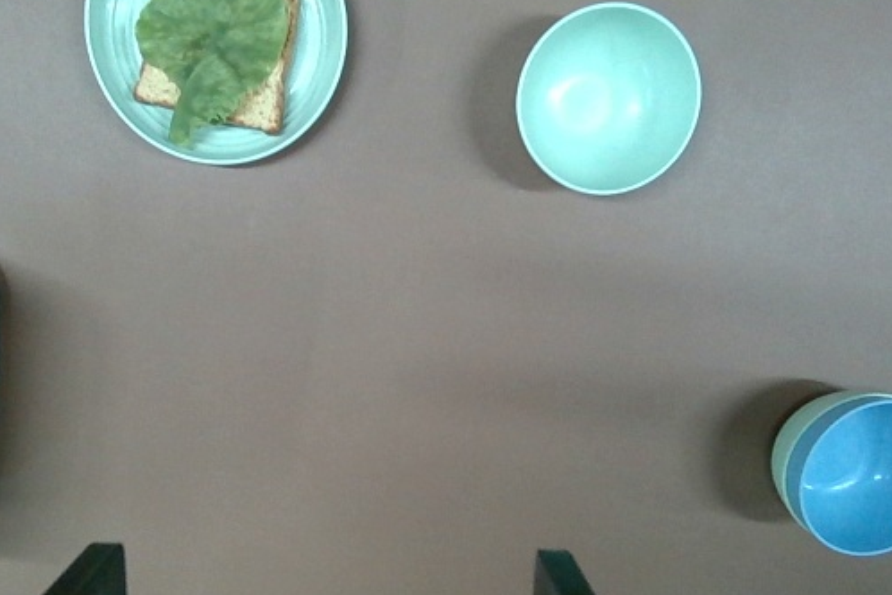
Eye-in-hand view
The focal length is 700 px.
If something struck the blue bowl near (857, 459) on its left as seen in the photo, would the blue bowl near (857, 459) move toward the middle or the edge of the frame? -> the edge
If x were measured rightward from the left edge, which of the green bowl near (609, 92) and the image centre would have the higher x, the centre or the object? -> the object
